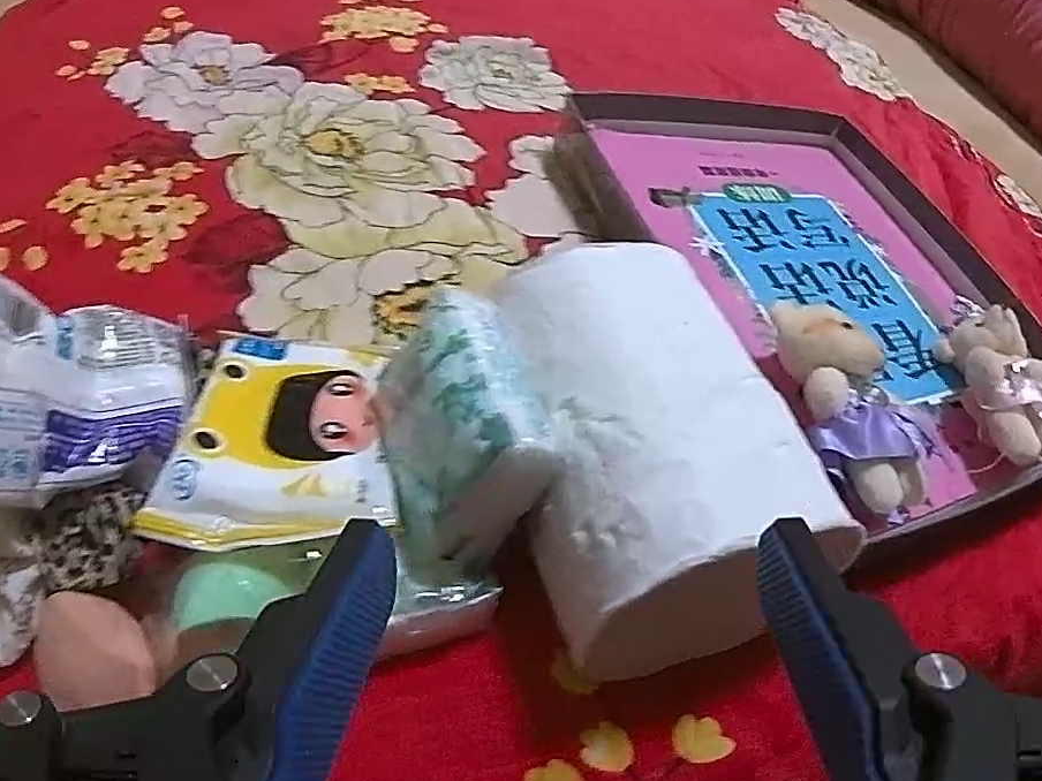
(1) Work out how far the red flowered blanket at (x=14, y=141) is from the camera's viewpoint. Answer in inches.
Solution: 12.6
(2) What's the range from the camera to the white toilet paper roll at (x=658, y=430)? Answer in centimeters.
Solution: 18.7
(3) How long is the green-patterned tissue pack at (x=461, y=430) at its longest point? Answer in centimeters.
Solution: 8.5
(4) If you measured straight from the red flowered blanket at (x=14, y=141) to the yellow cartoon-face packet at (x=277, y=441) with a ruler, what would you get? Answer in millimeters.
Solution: 323
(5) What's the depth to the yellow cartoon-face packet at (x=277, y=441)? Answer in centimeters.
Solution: 20.6
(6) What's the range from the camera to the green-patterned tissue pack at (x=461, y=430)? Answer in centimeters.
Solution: 18.6
